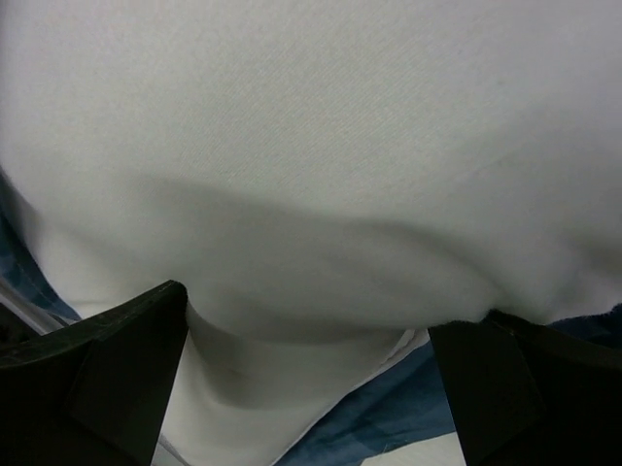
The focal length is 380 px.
Comparing the spot at pixel (x=54, y=334) and the spot at pixel (x=258, y=358), the smaller distance from the camera belongs to the spot at pixel (x=54, y=334).
Straight-line distance, the spot at pixel (x=54, y=334) to the spot at pixel (x=328, y=89): 88 mm.
In this image, the depth of the spot at pixel (x=481, y=385) is roughly 101 mm.
The z-distance from the camera to the spot at pixel (x=328, y=89) is 89 mm.
The distance between the lens and the spot at pixel (x=449, y=155) is 86 mm.
The spot at pixel (x=378, y=212) lies at a distance from the spot at pixel (x=361, y=161) of about 13 mm.
Measured from the camera, the spot at pixel (x=361, y=161) is 92 mm away.
